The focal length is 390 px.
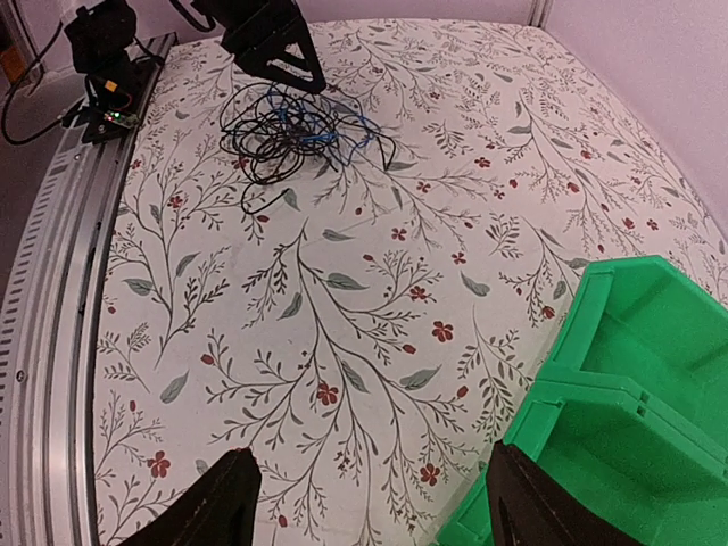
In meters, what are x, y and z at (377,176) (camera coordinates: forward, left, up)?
(0.363, -0.011, 0.089)

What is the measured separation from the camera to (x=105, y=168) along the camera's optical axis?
365mm

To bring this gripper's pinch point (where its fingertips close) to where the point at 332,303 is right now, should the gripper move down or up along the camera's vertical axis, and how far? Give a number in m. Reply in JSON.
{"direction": "up", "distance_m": 0.028}

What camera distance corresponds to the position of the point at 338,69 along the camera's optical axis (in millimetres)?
472

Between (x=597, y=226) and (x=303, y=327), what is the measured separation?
11.87 inches

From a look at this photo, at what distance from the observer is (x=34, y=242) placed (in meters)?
0.308

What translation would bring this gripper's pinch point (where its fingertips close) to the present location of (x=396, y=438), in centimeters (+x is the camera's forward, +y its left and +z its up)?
(14.7, -1.9, -5.9)

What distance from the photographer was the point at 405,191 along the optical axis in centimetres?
35.5

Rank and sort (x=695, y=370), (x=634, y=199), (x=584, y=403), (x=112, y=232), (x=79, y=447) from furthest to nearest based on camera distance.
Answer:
(x=634, y=199) > (x=112, y=232) > (x=695, y=370) > (x=79, y=447) > (x=584, y=403)

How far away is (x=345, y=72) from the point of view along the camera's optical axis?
0.469 meters

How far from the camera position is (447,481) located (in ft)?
0.738

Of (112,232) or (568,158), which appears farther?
(568,158)

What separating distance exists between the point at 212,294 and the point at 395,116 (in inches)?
10.97

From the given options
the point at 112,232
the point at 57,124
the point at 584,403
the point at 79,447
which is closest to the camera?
the point at 584,403

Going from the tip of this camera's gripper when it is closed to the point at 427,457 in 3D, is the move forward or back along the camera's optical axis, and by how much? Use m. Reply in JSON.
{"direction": "forward", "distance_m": 0.140}

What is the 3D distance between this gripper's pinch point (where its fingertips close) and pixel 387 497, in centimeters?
15.6

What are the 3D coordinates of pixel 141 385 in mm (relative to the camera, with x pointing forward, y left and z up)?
(247, 167, -85)

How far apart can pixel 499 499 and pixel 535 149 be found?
1.341ft

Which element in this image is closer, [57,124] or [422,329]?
[422,329]

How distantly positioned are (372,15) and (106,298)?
64.6cm

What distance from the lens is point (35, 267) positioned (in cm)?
29.2

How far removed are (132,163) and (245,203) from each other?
0.541ft

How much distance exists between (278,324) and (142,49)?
0.541 m

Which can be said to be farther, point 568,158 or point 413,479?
point 568,158

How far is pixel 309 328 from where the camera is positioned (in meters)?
0.280

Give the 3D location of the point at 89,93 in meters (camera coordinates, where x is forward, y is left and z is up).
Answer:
(0.385, 0.366, 0.233)

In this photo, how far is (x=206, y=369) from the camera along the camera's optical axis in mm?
259
